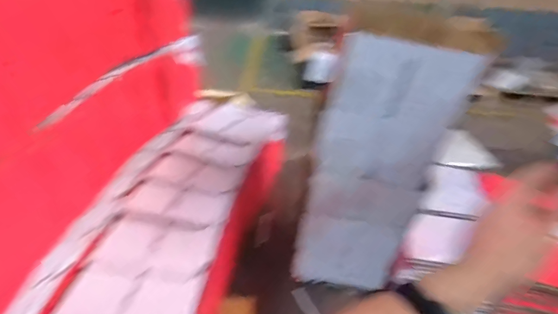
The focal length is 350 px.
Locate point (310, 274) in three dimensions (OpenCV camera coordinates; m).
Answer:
(0.062, 0.231, 0.690)

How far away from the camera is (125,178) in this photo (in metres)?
0.691

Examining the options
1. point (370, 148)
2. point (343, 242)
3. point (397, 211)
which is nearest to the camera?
point (370, 148)

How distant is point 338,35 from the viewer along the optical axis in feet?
8.459

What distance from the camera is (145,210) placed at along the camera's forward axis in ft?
1.977

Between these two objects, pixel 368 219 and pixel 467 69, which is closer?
pixel 467 69

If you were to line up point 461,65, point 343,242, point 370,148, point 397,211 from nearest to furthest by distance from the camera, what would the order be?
1. point 461,65
2. point 370,148
3. point 397,211
4. point 343,242

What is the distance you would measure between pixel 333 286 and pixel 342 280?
0.023 meters

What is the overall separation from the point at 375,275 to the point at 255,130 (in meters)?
0.468

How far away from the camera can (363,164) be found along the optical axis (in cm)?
52.9

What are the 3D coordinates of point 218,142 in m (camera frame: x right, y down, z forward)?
(-0.132, -0.031, 0.764)

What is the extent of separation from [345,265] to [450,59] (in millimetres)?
412

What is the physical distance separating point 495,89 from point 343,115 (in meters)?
0.192

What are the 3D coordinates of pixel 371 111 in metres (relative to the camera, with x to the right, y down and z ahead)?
(0.127, -0.063, 0.481)

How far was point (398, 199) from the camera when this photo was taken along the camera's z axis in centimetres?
55.3

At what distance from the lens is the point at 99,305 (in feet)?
1.562

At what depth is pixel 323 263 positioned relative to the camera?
672 millimetres

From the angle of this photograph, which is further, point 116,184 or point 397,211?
point 116,184

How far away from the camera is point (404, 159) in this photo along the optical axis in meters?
0.516

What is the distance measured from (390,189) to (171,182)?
1.265ft

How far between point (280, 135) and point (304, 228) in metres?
0.351

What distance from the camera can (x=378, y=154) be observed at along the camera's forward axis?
0.516 metres
